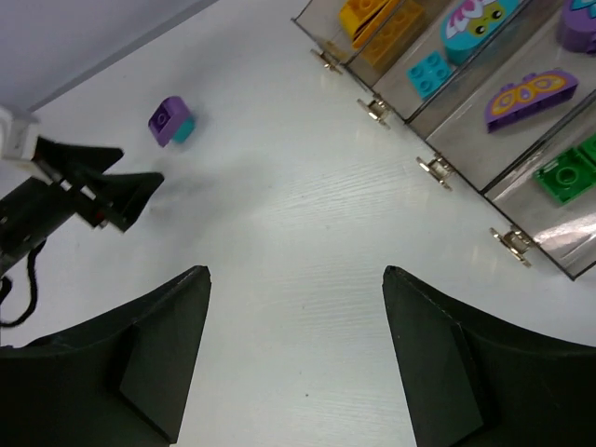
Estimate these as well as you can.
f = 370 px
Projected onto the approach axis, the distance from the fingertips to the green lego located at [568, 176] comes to 12.1 cm.
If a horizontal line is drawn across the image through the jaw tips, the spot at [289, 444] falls below it.
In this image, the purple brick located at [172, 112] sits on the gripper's left.
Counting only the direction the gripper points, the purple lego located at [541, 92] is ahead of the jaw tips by 16.7 cm.
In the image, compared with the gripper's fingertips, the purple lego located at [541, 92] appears higher.
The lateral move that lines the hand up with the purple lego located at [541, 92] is 18.1 cm right.
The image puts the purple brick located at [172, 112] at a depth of 45.8 cm.
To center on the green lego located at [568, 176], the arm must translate right.
